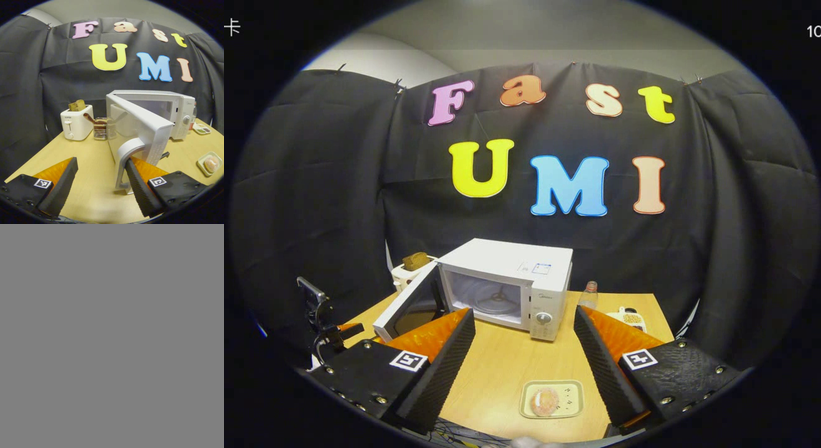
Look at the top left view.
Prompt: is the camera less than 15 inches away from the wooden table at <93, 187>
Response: Yes.

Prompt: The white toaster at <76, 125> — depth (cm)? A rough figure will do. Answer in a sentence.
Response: From the viewpoint of this photo, the white toaster at <76, 125> is 47 centimeters away.

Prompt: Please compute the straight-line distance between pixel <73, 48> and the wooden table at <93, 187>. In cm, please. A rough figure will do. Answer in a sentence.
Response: Taking depth into account, pixel <73, 48> and the wooden table at <93, 187> are 112 centimeters apart.

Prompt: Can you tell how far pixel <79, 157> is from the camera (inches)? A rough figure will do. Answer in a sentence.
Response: The camera is separated from pixel <79, 157> by 15 inches.

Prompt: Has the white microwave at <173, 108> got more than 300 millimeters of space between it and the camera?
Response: Yes.

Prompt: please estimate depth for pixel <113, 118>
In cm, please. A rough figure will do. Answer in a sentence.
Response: Along the camera's viewing axis, pixel <113, 118> is 30 centimeters out.

